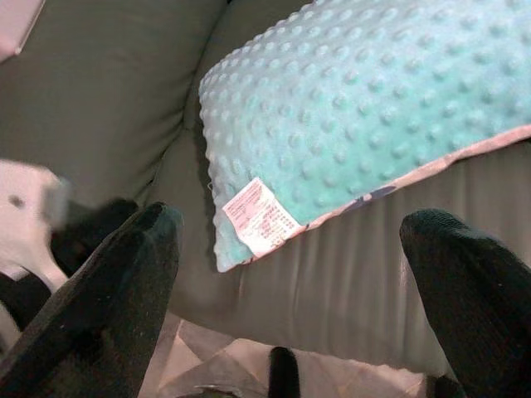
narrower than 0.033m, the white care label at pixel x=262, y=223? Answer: No.
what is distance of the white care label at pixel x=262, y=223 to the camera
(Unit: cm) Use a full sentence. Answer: The distance between the lens and the white care label at pixel x=262, y=223 is 28cm.
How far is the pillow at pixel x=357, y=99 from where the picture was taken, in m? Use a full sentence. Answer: The pillow at pixel x=357, y=99 has a depth from the camera of 0.24m.
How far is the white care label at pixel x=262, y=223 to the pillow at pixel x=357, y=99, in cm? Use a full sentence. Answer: The white care label at pixel x=262, y=223 and the pillow at pixel x=357, y=99 sit about 12cm from each other.
